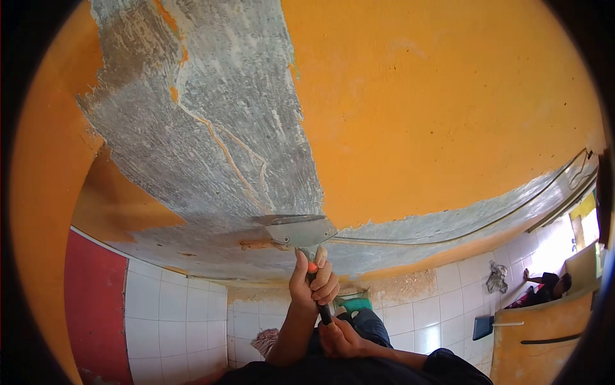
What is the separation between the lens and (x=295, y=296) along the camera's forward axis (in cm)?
29.1

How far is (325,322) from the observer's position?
303 mm

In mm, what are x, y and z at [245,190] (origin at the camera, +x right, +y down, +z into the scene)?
(-76, -9, 221)

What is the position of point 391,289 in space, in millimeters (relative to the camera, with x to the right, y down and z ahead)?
(781, 879, 1661)

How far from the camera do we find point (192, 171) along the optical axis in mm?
177

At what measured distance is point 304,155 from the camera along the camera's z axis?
0.580ft

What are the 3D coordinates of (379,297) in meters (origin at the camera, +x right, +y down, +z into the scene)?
(0.652, 0.934, 1.631)

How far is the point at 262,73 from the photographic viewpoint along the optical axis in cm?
10.1

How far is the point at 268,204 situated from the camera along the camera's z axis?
0.255 m

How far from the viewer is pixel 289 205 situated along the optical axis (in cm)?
26.3

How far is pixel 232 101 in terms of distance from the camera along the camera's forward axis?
11.6cm

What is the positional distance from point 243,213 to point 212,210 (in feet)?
0.159

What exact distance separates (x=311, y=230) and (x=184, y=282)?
1.499 m

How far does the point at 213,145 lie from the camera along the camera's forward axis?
0.150m

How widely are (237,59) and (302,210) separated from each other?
21.8 cm
